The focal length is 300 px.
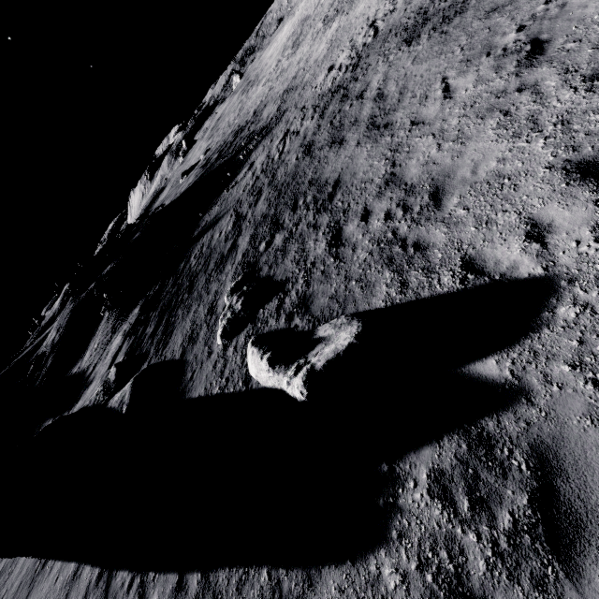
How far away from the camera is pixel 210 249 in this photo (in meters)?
16.0

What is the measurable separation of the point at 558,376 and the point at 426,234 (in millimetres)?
3588

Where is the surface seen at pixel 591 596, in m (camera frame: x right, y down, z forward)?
(2.67, 2.71, 2.73)

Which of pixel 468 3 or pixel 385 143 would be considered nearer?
pixel 385 143

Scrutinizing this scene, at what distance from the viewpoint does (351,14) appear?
22.9 meters

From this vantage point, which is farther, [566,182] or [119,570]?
[119,570]

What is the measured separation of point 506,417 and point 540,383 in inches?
23.7

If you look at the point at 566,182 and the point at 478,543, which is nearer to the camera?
the point at 478,543

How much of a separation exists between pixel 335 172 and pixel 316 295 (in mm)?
5359

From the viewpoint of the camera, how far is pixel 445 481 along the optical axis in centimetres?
391

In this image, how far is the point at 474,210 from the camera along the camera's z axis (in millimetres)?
5812

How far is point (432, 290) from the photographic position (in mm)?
5551

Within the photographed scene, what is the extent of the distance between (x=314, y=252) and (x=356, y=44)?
16379 mm

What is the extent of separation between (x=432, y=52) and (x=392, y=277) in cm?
911

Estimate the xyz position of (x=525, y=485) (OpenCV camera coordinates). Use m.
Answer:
(2.56, 2.11, 3.40)

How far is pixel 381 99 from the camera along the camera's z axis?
36.6ft

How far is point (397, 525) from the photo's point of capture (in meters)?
4.01

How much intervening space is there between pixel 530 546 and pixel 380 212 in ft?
22.1

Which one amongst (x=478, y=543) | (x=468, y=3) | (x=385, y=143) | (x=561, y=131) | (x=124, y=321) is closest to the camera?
(x=478, y=543)

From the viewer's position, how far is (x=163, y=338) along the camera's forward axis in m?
13.6

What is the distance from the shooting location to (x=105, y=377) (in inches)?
617

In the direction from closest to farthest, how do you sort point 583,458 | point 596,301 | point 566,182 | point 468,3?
point 583,458 < point 596,301 < point 566,182 < point 468,3

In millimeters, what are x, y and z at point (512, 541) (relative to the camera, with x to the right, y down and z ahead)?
(2308, 2622, 3246)
